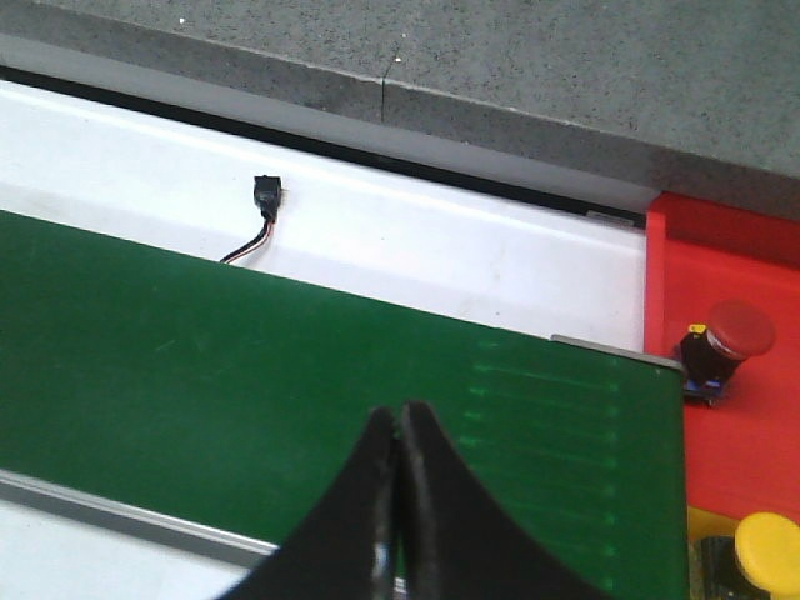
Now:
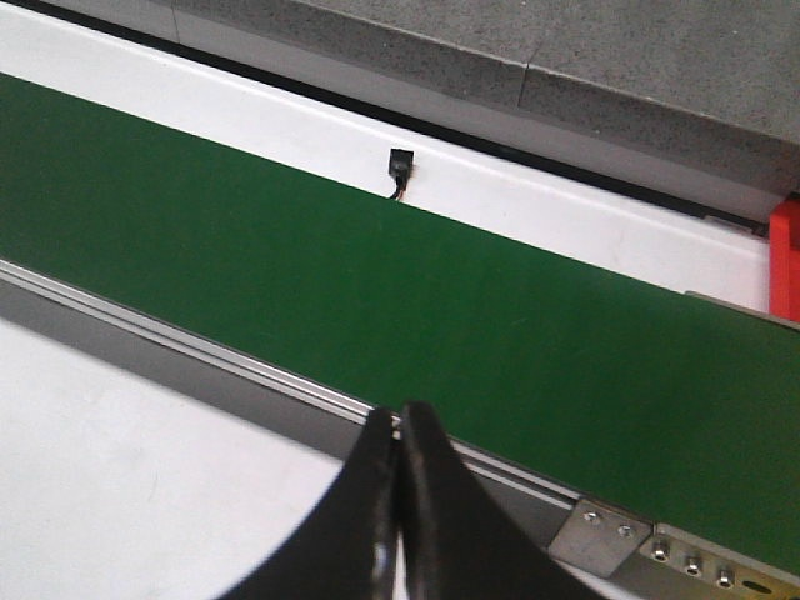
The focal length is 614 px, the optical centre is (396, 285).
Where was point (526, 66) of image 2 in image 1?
[382, 82]
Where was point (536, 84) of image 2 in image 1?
[396, 99]
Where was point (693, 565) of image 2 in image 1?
out of view
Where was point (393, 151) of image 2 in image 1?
[257, 179]
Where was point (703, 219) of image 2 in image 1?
[584, 215]
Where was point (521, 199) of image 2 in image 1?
[399, 217]
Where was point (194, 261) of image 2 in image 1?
[17, 386]
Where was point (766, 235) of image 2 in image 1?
[645, 230]
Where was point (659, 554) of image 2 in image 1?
out of view
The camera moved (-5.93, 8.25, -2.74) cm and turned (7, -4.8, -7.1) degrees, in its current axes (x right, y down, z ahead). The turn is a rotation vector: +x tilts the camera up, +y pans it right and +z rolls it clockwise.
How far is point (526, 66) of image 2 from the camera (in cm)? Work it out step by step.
Match in image 1: (382, 82)
Lens distortion: small
Corrected for the turn = (382, 82) rotated by (-7, 4.8, 7.1) degrees = (453, 165)
Shift in y = 165 - 66 = 99 px
Pixels from centre = 165 - 285 = -120 px
Depth = (focal length * move down - pixels from centre * move ahead) / shift = (614 * 8.25 - (-120) * (-2.74)) / 99 = (5065.5 - 328.8) / 99 = 4736.7 / 99 = 47.8 cm
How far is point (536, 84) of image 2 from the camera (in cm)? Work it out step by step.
Match in image 1: (396, 99)
Lens distortion: small
Corrected for the turn = (396, 99) rotated by (-7, 4.8, 7.1) degrees = (465, 182)
Shift in y = 182 - 84 = 98 px
Pixels from centre = 182 - 285 = -103 px
Depth = (focal length * move down - pixels from centre * move ahead) / shift = (614 * 8.25 - (-103) * (-2.74)) / 98 = (5065.5 - 282.22) / 98 = 4783.28 / 98 = 48.8 cm
